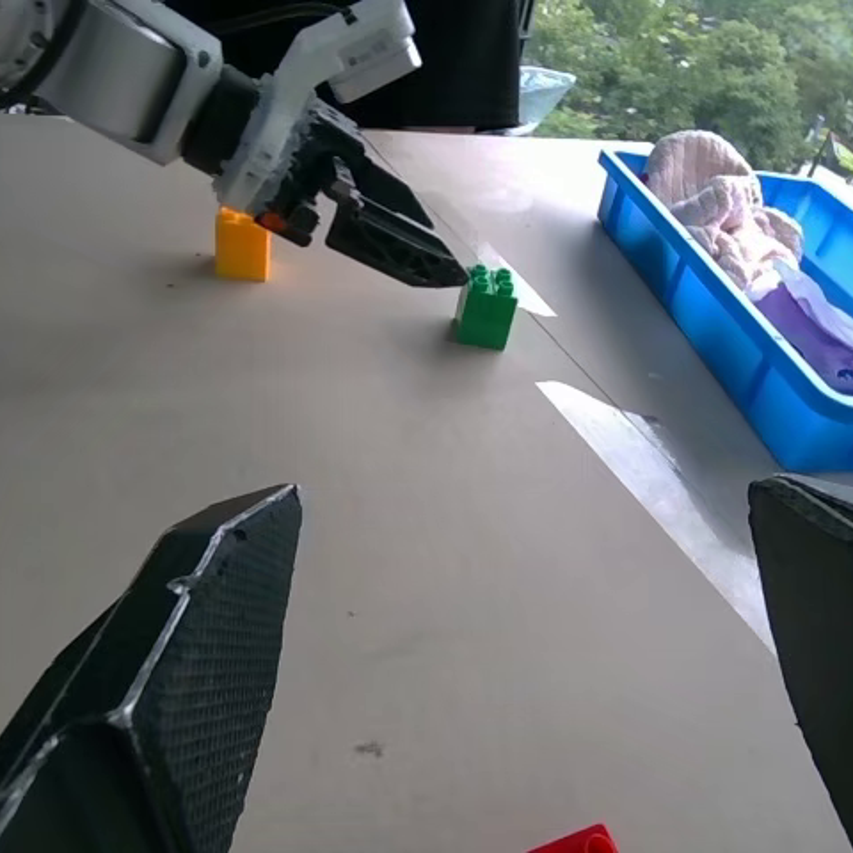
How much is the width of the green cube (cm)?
3.3
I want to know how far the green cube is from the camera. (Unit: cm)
40.3
